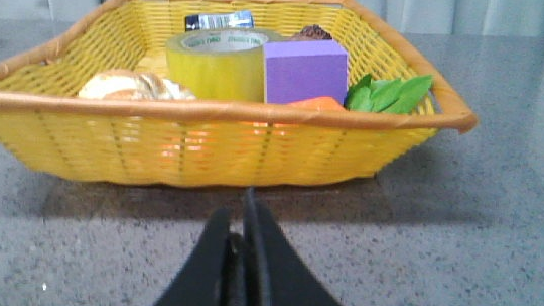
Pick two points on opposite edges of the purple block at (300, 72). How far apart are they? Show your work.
Actual span ≈ 6.0 cm
Edges: (265, 72), (348, 72)
Span in pixels = 348 - 265 = 83 px
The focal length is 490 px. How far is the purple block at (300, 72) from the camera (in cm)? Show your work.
Distance from the camera = focal length × actual span / span in pixels = 490 × 6.0 / 83 = 35.4 cm
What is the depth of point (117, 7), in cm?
56.4
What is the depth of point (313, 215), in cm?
30.0
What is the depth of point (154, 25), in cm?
60.5
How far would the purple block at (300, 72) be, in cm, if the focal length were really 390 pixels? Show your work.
Distance from the camera = focal length × actual span / span in pixels = 390 × 6.0 / 83 = 28.2 cm
